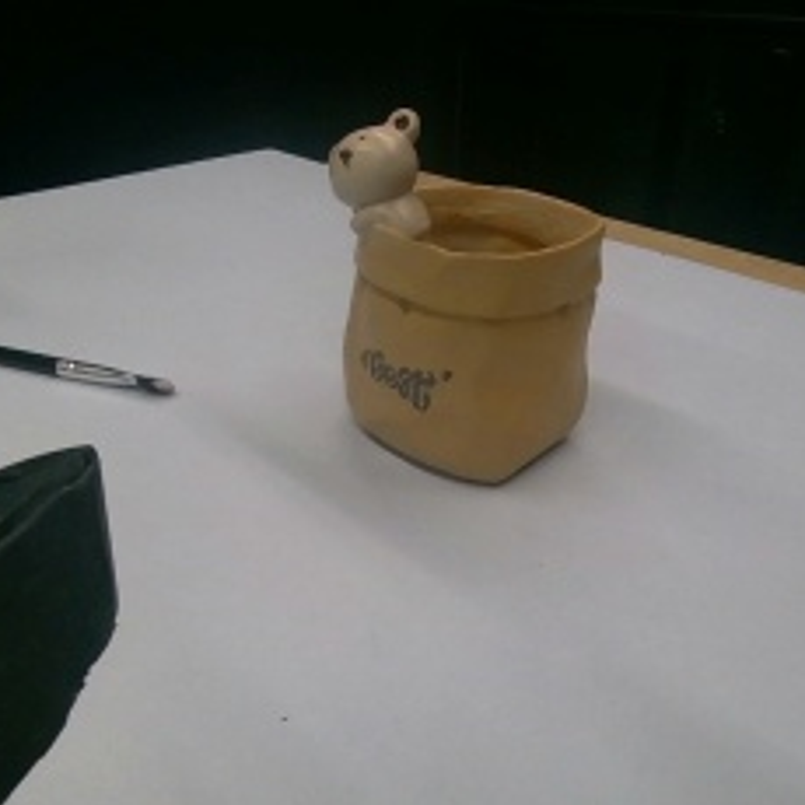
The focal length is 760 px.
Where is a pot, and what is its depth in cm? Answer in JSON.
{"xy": [474, 330], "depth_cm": 21.8}
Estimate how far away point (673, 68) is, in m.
1.386
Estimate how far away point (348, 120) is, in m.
1.256
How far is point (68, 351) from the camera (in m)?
0.331
